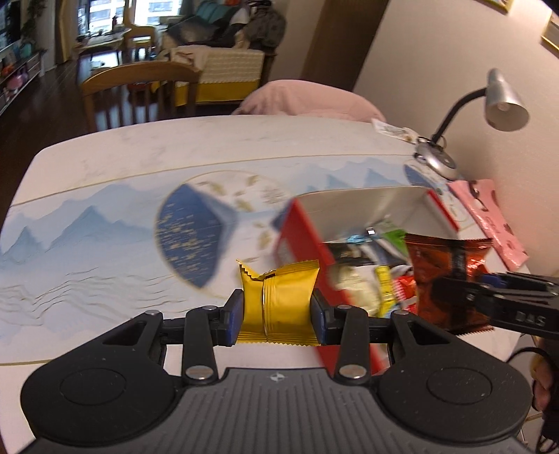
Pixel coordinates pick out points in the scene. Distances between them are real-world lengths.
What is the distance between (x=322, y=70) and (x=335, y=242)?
227.4 centimetres

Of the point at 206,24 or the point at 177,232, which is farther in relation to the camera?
the point at 206,24

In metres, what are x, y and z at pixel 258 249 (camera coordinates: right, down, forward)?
(-0.026, 0.024, 0.374)

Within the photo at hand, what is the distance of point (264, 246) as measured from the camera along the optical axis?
0.38 m

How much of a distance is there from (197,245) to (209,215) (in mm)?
59

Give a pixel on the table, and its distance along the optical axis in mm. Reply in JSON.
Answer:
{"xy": [105, 244], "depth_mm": 313}

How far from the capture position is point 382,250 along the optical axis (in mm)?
402

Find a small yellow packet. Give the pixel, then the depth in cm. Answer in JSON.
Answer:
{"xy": [278, 302], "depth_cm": 14.1}

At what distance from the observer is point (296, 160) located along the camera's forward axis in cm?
53.5

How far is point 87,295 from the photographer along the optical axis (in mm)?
263

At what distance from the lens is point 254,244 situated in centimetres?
37.7

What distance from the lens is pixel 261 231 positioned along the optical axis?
39.5 cm

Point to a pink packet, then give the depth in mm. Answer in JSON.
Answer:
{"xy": [489, 220], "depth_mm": 604}

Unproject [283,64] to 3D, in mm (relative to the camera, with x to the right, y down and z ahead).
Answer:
(58, -1421, 1884)

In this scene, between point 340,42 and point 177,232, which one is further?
point 340,42

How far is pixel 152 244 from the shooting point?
33.6cm

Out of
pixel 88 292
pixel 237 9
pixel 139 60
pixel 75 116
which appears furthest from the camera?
pixel 139 60

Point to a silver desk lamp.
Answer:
(503, 101)

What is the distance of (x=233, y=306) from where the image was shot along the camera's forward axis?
4.72 inches

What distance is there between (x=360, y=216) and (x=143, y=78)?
0.86 meters

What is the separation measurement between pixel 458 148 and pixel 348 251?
0.82 meters
